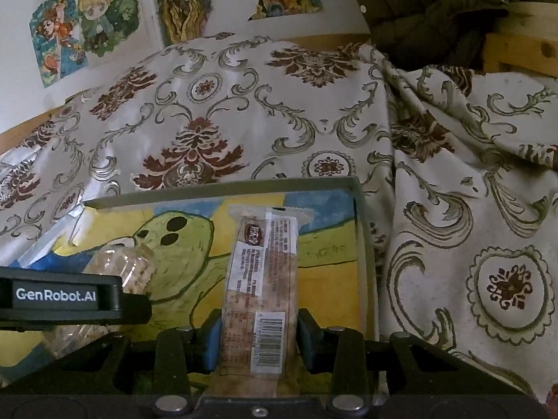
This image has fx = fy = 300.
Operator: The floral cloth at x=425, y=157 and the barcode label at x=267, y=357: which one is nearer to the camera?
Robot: The barcode label
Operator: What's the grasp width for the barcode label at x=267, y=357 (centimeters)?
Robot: 1.3 cm
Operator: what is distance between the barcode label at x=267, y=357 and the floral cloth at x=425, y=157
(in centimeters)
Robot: 28.4 cm
